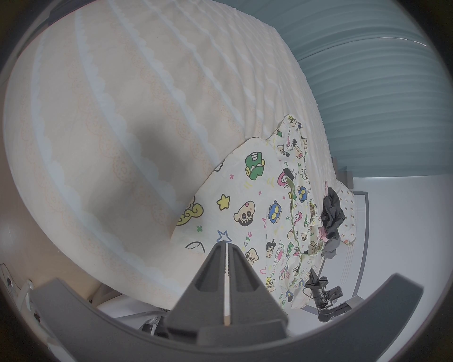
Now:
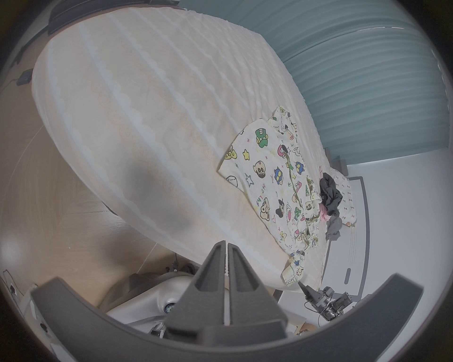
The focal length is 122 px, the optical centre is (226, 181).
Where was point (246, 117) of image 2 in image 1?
[236, 138]
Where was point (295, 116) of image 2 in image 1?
[306, 126]
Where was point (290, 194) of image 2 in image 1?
[286, 230]
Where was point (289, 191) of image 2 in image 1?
[286, 226]
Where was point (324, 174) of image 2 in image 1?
[329, 190]
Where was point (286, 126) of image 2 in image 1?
[294, 140]
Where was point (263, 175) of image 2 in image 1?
[250, 221]
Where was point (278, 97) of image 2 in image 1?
[288, 102]
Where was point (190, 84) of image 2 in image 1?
[142, 95]
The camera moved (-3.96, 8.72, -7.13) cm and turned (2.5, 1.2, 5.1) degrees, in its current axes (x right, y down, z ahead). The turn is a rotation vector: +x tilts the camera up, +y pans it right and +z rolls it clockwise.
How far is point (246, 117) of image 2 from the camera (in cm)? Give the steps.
In image 1: (236, 138)
Lens distortion: too large to triangulate
Depth ≈ 25.8 cm
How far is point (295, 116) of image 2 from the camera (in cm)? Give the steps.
In image 1: (306, 126)
Lens distortion: too large to triangulate
Depth ≈ 52.4 cm
